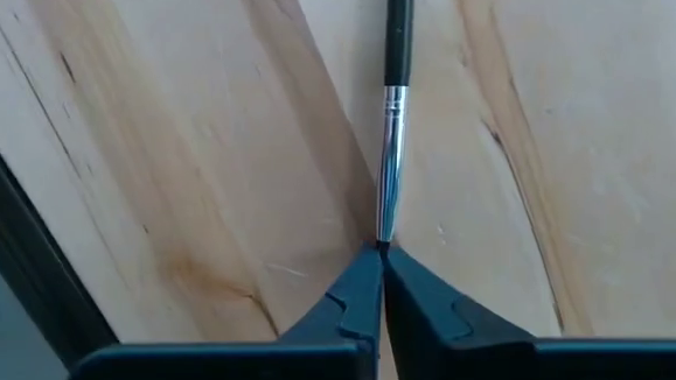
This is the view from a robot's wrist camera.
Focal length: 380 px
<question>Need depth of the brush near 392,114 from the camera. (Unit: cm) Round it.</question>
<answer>Maybe 10 centimetres.</answer>
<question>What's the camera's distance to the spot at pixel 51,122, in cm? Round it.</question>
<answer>Roughly 11 centimetres from the viewpoint.</answer>
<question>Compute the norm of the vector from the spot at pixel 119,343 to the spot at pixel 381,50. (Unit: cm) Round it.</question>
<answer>Around 12 centimetres.</answer>
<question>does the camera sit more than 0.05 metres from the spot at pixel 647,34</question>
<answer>Yep.</answer>
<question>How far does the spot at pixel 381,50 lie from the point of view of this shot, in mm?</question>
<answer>Its depth is about 96 millimetres.</answer>
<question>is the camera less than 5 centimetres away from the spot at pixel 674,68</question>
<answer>Nope.</answer>
